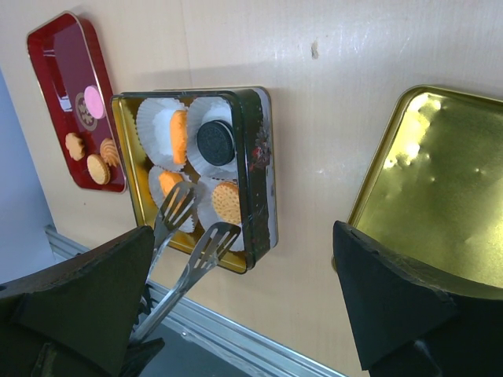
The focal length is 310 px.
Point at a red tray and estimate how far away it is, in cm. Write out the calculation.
Position in the image: (64, 46)
Edge pixels: (54, 19), (111, 191)
Apparent span = sqrt((111 - 54)^2 + (191 - 19)^2) = 181 px
True span: about 24.3 cm
Distance from the camera = focal length * true span / apparent span = 310 * 24.3 / 181 = 41.6 cm
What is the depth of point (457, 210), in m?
0.22
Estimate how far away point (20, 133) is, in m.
0.66
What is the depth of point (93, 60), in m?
0.38
